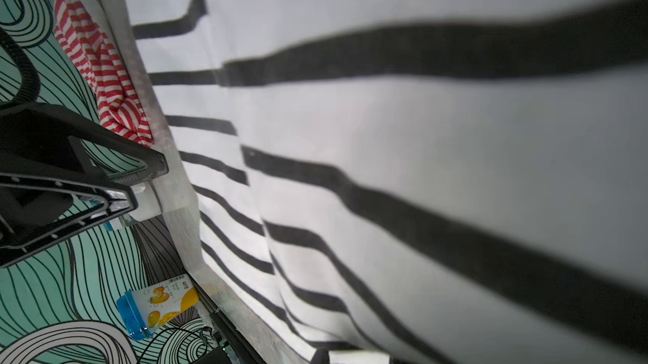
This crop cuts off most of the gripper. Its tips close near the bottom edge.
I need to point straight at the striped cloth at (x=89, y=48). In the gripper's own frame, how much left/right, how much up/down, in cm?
left by 27.5, up by 11.1
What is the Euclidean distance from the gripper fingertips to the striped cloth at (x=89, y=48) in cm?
38.9
